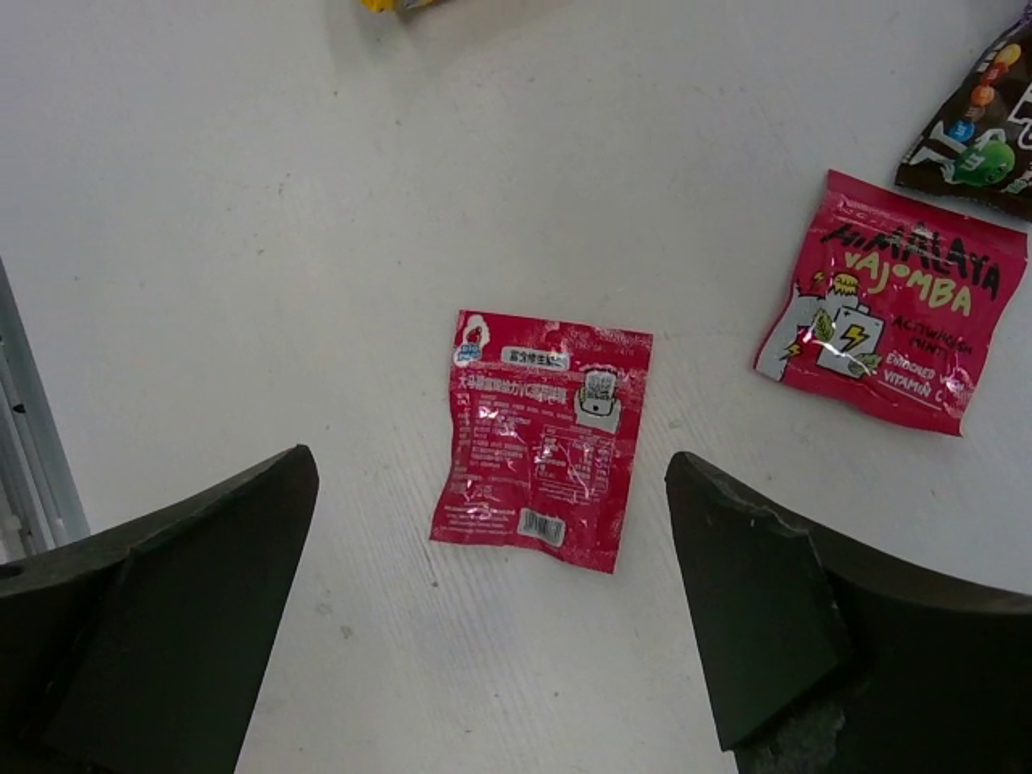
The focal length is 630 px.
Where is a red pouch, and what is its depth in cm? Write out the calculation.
Location: (545, 391)
Edges: (524, 547), (556, 322)
Span in pixels = √((556 − 524)² + (547 − 322)²) = 227 px
Physical span ≈ 10.3 cm
Depth = focal length × physical span ÷ span in pixels = 630 × 10.3 ÷ 227 = 28.6 cm
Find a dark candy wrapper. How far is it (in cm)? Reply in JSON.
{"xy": [973, 153], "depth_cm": 26.5}
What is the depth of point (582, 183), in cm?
30.0
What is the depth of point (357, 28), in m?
0.321
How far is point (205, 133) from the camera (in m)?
0.326
